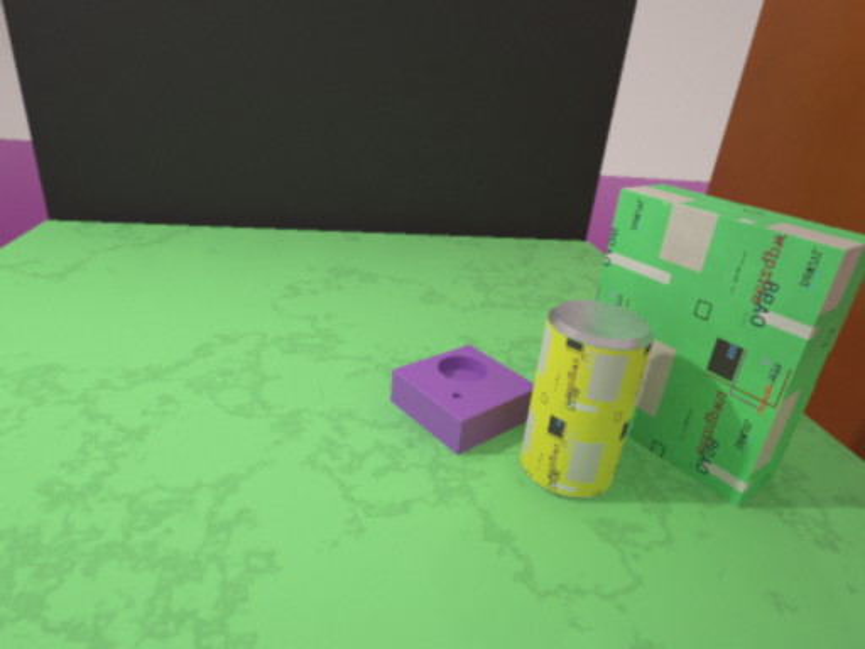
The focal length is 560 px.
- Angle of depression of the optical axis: 26 deg
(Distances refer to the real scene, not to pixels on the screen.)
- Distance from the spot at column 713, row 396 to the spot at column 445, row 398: 0.19 m
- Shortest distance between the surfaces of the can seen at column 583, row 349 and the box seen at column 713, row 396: 0.04 m
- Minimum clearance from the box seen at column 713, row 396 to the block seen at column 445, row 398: 0.05 m
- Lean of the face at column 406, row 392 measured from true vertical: 1 deg
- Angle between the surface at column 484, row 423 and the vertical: 1 deg
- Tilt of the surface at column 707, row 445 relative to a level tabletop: 90 deg
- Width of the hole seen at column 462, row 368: 0.04 m
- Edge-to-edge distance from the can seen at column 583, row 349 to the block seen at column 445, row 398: 0.02 m
